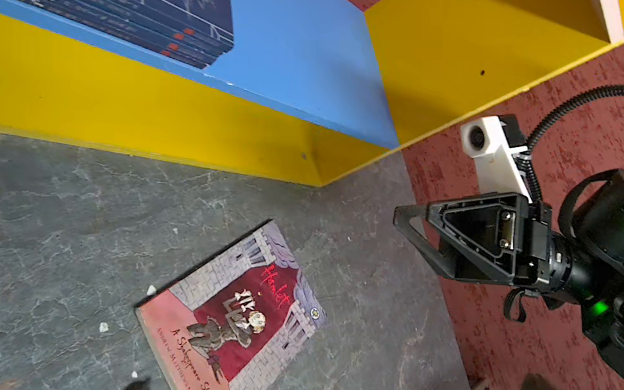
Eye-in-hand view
Depth reading at the point at (493, 44)? No need to be exact.
48cm
Based on this photo, what's the distance between the pink-and-red book seen at (235, 332) and the point at (336, 305)? No need to be exact.
18cm
the depth at the pink-and-red book seen at (235, 332)? No need to be exact.
45cm
distance from camera to the point at (463, 209)? No need to be exact.
34cm
Is it the point at (272, 367) or the point at (584, 138) that's closer to the camera?
The point at (272, 367)
How far away does the point at (336, 305) sit from the point where this was shot? No need to be exact.
59cm
